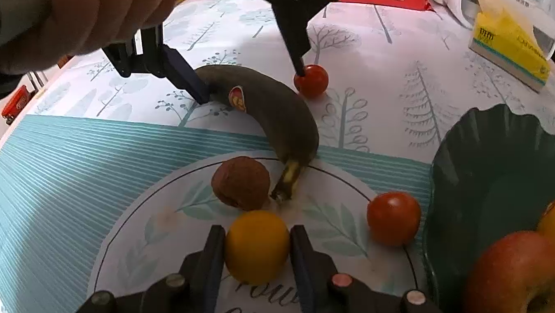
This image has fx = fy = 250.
[request] Scanning the photo from top to bottom, do you reach the small orange at pixel (256, 246) before the banana?
[reply] No
[request] Suppose a cable pulls the small orange at pixel (256, 246) and the banana toward the lens at the same speed. Does the banana arrive first?
[reply] No
[request] Would `dist(the small orange at pixel (256, 246)) > dist(the banana)` evaluate to true, with dist measured from the camera?
[reply] No
